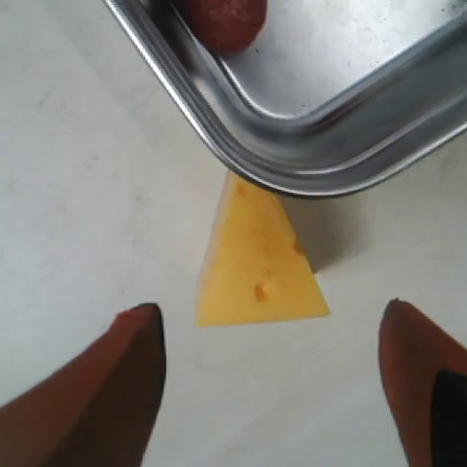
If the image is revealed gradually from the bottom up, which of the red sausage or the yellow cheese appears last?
the red sausage
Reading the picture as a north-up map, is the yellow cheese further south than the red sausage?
yes
